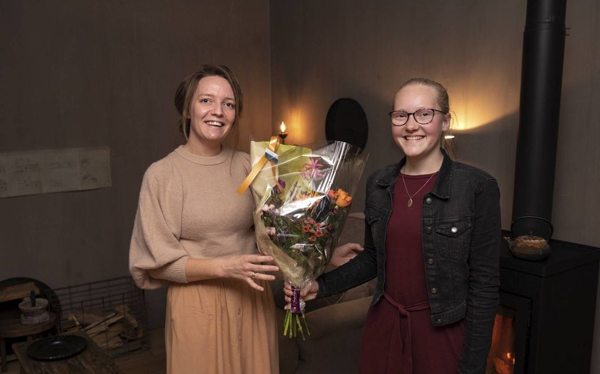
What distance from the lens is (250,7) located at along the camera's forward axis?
4930 mm

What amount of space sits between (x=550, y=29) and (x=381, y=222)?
4.36 ft

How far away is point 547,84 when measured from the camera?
228cm

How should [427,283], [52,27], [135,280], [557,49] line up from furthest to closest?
[52,27]
[557,49]
[135,280]
[427,283]

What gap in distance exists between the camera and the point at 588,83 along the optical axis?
2426 mm

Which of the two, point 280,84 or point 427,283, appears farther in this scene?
point 280,84

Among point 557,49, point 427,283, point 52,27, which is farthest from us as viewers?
point 52,27

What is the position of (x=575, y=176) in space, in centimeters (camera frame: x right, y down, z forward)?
(135, -5, 251)

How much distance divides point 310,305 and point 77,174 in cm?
239

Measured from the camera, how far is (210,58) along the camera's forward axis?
4.75m

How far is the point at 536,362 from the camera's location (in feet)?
7.06

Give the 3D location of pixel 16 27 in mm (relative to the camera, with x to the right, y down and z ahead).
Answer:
(-2145, -1207, 3881)

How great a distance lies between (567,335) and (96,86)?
375 cm

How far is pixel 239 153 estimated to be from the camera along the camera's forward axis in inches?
75.4

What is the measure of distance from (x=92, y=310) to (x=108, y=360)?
69.5 inches

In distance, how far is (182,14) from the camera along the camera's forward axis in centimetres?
455

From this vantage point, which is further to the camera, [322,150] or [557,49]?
[557,49]

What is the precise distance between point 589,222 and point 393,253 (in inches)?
56.0

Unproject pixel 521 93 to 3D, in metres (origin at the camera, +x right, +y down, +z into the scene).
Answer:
(1.02, -0.43, 2.37)

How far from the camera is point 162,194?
1.69m

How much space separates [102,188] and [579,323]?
359cm

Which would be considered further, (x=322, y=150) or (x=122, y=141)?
(x=122, y=141)

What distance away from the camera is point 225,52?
4812mm
